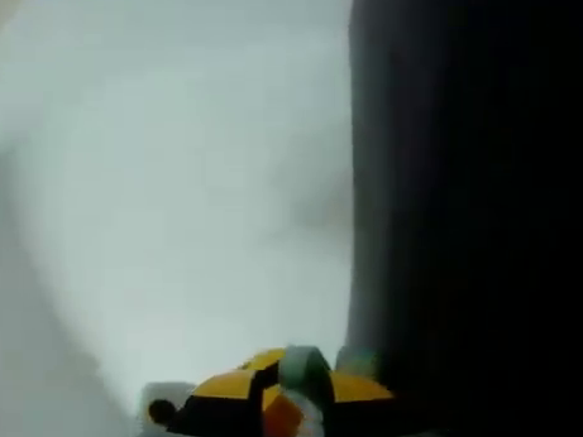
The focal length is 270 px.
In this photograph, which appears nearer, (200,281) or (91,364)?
(200,281)

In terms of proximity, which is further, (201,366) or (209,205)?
(201,366)

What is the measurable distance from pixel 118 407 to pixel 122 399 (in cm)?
12.7

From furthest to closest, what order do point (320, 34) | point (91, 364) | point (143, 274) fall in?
point (91, 364) > point (143, 274) > point (320, 34)

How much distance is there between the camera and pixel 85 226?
812mm

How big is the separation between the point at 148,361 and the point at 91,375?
0.767m

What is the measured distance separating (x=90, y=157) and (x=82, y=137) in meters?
0.084

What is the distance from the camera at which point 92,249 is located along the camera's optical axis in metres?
0.844

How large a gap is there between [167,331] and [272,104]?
36.52 inches

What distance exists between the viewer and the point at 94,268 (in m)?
0.883

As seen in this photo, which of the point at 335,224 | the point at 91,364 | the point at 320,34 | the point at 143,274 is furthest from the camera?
the point at 91,364

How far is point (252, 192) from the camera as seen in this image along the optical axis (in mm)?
680

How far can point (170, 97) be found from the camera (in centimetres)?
61.0

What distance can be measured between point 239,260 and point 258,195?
20.9 centimetres

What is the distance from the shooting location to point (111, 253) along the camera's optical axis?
0.833 m

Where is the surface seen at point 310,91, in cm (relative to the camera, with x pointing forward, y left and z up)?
(56.9, -4.4, 29.6)

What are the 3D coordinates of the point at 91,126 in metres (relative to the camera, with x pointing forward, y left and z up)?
(0.662, 0.647, 0.326)

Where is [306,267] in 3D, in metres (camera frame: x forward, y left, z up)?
(0.738, -0.043, -0.135)

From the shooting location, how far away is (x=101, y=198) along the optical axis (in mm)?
754

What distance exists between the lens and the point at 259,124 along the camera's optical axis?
613 millimetres

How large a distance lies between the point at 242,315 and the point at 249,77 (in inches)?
28.16

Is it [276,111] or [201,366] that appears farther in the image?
[201,366]

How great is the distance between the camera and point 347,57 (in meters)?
0.525
